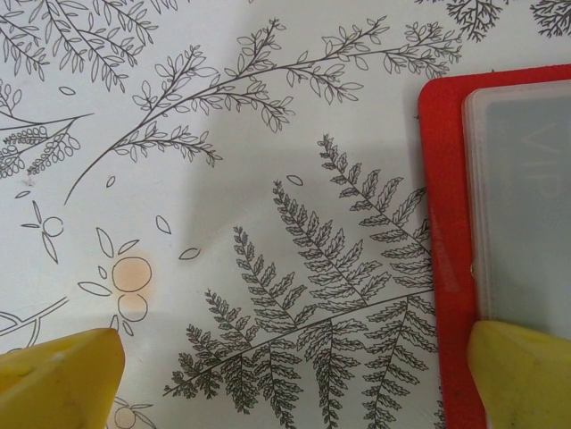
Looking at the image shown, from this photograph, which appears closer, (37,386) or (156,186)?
(37,386)

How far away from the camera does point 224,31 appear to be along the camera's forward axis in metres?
0.109

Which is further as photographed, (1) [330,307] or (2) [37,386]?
(1) [330,307]

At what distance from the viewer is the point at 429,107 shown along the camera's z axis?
0.099 m

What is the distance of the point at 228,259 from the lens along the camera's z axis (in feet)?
0.344

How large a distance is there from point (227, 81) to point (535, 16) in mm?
94

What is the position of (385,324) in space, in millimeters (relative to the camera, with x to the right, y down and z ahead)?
(28, 32, 100)

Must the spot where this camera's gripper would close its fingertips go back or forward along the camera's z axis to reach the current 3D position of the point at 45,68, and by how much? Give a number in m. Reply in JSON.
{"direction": "forward", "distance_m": 0.019}

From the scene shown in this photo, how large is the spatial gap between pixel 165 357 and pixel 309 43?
105 mm

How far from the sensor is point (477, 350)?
0.089 metres

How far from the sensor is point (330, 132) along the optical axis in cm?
10.4

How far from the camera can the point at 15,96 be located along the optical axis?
113 millimetres

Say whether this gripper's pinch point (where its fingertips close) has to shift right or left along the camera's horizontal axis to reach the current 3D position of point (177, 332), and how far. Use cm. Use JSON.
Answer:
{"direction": "left", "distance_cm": 3.6}

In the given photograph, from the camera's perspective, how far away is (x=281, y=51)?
10.7 centimetres

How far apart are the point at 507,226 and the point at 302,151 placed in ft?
0.200

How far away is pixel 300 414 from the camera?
0.101 m

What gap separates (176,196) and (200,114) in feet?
0.086

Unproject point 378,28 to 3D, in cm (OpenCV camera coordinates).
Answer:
(2.7, -5.7, 10.5)

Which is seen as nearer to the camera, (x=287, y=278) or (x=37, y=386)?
(x=37, y=386)

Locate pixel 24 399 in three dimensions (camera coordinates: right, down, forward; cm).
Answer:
(-4.8, 3.3, 6.2)

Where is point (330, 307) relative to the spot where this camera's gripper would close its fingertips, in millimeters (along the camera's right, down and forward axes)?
(10, -7, 8)

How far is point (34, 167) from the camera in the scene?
11.2 centimetres

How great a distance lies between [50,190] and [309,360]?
9.7 cm

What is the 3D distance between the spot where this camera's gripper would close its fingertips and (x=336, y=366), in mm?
17

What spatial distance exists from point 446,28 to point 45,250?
0.466 ft
